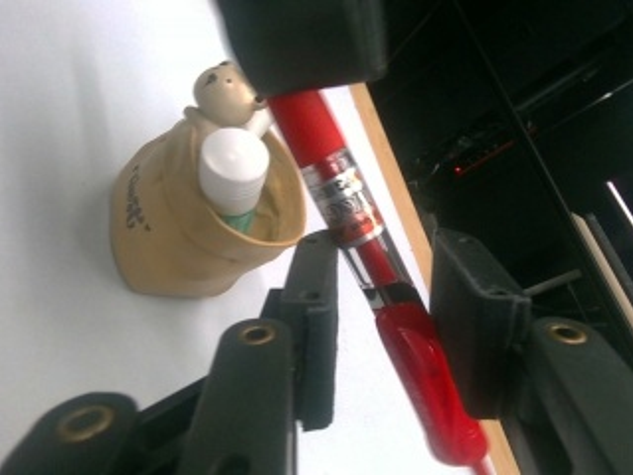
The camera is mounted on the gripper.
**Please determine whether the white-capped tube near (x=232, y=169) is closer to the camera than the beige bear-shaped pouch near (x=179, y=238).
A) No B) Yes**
B

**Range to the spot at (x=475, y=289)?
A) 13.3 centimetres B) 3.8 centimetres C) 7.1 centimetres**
C

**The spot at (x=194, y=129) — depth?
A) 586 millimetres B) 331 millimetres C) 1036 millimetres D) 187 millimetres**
D

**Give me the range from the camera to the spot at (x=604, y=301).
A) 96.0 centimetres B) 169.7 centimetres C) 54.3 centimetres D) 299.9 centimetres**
A

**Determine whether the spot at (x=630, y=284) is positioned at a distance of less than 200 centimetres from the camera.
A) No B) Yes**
B

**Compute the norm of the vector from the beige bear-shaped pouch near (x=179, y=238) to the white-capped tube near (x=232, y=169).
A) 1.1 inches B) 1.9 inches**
B

